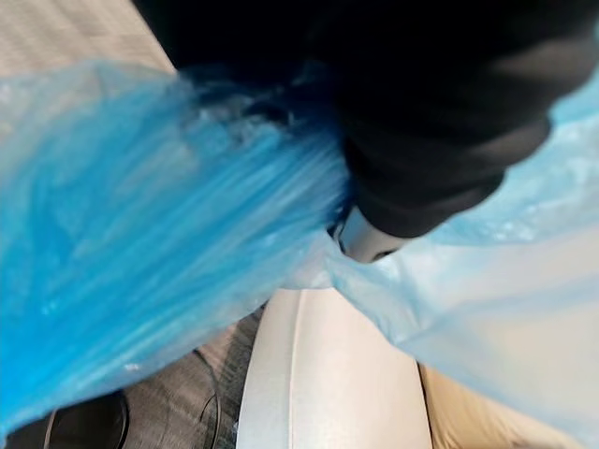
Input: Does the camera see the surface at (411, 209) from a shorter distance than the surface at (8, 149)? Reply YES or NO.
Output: YES.
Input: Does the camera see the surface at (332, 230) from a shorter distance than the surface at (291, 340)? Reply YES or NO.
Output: YES.
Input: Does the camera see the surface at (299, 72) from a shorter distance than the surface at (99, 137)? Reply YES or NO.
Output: YES.
